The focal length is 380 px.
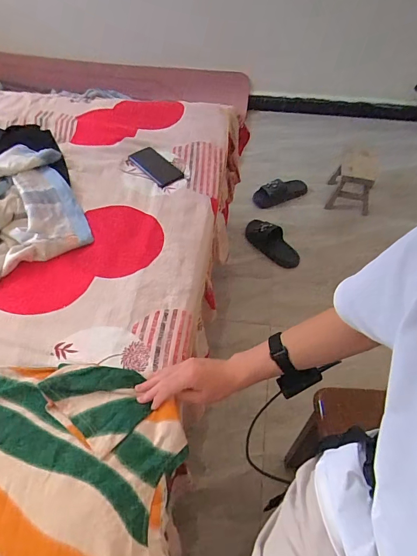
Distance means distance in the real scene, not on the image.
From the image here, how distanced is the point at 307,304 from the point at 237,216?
0.521m

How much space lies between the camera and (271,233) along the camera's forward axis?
1514 mm

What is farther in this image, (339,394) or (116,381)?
(339,394)

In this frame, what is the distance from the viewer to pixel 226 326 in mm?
1321

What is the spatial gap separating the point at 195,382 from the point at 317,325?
21.3 cm

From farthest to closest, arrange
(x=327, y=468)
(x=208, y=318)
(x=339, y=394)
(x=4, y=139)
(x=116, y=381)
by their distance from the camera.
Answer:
(x=208, y=318), (x=4, y=139), (x=339, y=394), (x=116, y=381), (x=327, y=468)

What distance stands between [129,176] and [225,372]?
628 millimetres

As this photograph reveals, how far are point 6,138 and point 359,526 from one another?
1139 millimetres

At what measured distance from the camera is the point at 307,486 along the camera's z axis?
499 millimetres

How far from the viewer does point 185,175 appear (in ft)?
3.301

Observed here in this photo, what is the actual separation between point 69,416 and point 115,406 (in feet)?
0.236

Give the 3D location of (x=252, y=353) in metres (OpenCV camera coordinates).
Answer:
(0.073, 0.126, 0.627)

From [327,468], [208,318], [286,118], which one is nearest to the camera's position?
[327,468]

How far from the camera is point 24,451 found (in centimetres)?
55.8

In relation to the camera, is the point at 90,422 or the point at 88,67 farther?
the point at 88,67

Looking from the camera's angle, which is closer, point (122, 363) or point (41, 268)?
point (122, 363)

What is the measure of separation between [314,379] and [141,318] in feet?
1.093

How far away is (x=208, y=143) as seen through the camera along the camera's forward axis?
1.091 metres

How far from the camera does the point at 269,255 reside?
4.915 feet

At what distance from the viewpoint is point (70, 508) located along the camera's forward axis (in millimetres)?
507

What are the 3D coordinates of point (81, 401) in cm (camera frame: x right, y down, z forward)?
(-20.4, 19.8, 60.4)

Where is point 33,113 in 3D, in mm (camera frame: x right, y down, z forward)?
(-562, -527, 1206)

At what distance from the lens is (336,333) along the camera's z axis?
1.876ft
